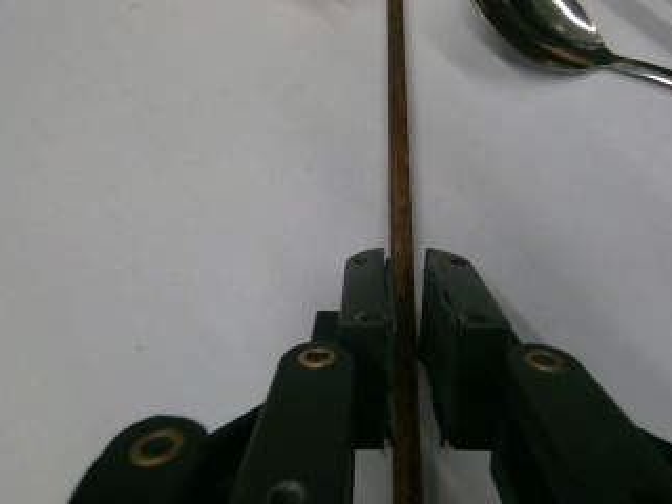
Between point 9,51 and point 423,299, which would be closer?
point 423,299

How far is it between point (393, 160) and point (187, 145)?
0.06 meters

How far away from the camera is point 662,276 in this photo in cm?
11.0

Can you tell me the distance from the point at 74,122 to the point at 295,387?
0.428ft

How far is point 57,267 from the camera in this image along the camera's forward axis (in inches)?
5.17

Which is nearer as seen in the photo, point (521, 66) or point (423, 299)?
point (423, 299)

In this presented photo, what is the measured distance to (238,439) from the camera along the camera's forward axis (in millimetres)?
64

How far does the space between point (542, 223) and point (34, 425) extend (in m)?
0.14

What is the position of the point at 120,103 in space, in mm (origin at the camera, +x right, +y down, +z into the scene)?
(-69, -47, 149)

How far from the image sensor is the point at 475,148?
0.424 feet

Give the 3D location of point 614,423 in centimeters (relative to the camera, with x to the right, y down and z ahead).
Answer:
(3.4, 2.1, 5.3)

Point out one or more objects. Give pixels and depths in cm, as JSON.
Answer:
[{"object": "dark brown chopstick", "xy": [397, 127], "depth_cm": 13.3}, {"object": "metal spoon", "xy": [547, 34], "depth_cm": 13.0}]

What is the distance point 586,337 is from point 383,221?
0.06 meters

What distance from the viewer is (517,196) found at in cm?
12.2

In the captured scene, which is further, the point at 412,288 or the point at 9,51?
the point at 9,51

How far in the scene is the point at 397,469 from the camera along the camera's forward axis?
0.275 ft

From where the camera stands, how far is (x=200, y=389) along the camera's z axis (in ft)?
0.38

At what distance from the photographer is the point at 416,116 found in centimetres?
13.5
